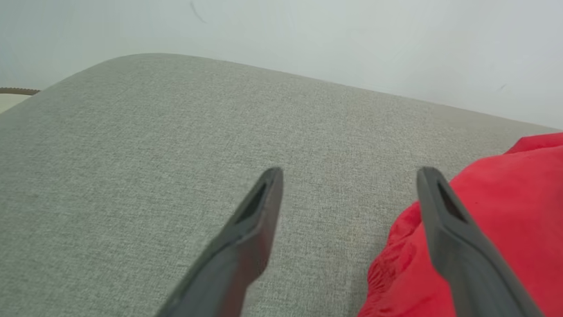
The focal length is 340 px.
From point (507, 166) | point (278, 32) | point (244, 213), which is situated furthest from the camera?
point (278, 32)

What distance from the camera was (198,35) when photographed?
61.0 cm

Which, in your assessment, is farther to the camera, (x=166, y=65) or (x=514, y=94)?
(x=514, y=94)

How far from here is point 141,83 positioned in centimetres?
38.0

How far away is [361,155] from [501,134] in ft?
0.669

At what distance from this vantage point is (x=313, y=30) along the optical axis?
1.862ft

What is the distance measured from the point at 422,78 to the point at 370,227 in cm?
44.4

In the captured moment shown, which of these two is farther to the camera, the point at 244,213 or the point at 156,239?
the point at 156,239

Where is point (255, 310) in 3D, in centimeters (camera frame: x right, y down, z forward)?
(-1.3, 7.8, 18.3)

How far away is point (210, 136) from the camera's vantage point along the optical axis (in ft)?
0.971

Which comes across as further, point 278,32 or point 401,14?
point 278,32

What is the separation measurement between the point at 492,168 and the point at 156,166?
0.749ft

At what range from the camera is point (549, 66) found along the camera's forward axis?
1.705ft

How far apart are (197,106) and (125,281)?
184 millimetres

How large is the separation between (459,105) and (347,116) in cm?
36.1

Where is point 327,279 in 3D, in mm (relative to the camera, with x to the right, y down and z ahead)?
(26, 69, 196)

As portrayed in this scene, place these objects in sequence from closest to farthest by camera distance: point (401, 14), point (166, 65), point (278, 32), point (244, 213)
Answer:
point (244, 213) → point (166, 65) → point (401, 14) → point (278, 32)

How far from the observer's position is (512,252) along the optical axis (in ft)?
0.495

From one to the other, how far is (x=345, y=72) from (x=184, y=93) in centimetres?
32.5

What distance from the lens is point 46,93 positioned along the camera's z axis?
1.213ft

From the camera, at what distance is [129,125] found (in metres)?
0.307

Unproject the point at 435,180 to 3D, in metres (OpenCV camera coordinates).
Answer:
(0.043, 0.006, 0.090)

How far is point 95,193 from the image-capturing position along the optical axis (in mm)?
240
